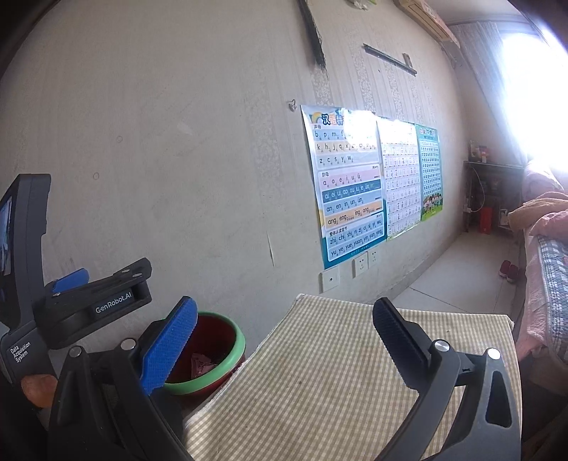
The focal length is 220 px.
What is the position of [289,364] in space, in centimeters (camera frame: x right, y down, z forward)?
(1.0, 23.4, 36.1)

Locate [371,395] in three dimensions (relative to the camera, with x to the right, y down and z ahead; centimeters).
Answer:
(13.8, 24.8, 26.1)

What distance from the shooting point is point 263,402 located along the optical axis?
28.4 centimetres

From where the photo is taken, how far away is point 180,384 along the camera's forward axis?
0.29 meters

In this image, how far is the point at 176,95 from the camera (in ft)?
1.44

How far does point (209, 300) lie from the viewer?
2.007 ft

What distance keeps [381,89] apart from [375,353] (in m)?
1.07

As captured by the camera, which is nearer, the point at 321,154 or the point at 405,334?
the point at 405,334

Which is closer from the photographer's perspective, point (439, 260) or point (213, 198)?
point (213, 198)

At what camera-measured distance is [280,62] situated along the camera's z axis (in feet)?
1.78

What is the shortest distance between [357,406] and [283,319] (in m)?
0.28

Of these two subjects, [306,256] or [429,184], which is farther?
[429,184]

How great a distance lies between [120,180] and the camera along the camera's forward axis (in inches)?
16.67

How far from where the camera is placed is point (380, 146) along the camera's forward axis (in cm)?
83.5

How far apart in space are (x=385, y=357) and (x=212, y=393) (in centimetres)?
32.4

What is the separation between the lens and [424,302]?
1.02 meters

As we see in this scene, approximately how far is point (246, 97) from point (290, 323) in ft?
2.03
